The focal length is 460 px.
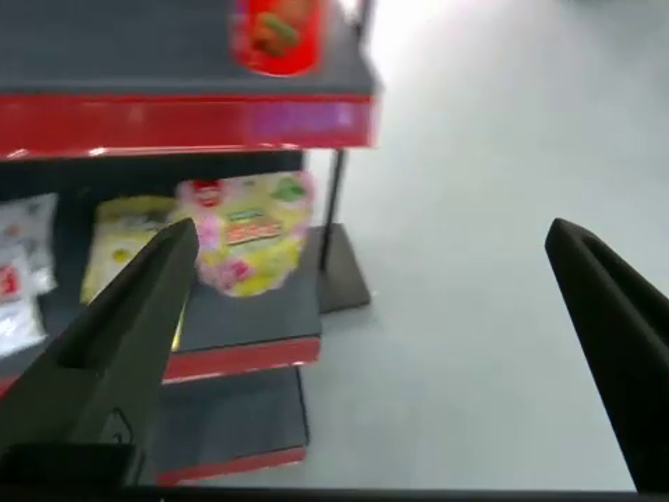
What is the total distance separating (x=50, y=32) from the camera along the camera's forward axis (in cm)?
34.4

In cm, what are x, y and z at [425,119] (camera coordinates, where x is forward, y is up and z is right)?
(194.7, 55.3, 38.3)

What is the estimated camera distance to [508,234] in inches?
64.05

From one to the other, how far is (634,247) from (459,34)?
140.5 cm

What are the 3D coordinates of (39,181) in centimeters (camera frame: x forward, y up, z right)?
(73.5, 11.0, -47.0)

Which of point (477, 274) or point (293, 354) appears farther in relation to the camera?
point (477, 274)

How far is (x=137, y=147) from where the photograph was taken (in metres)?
0.327

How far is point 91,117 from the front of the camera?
12.27 inches

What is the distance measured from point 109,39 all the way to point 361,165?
1418mm

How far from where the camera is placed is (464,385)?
1.263 metres

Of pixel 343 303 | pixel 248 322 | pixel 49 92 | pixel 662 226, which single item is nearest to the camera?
pixel 49 92

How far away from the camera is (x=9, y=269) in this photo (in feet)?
2.096

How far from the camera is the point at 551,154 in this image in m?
1.942

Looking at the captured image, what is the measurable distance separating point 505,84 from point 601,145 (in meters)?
0.516

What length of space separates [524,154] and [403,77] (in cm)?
64.1

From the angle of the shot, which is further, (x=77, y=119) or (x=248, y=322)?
(x=248, y=322)

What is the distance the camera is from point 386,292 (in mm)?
1406

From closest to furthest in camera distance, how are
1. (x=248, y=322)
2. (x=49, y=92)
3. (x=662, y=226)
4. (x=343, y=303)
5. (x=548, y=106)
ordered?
(x=49, y=92) < (x=248, y=322) < (x=343, y=303) < (x=662, y=226) < (x=548, y=106)

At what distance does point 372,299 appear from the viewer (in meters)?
1.385

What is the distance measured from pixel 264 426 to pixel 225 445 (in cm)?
8.9

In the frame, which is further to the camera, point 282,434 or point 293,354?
point 282,434

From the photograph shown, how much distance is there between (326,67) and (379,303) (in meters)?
1.069

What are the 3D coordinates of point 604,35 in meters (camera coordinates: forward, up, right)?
(2.662, 1.242, 1.554)
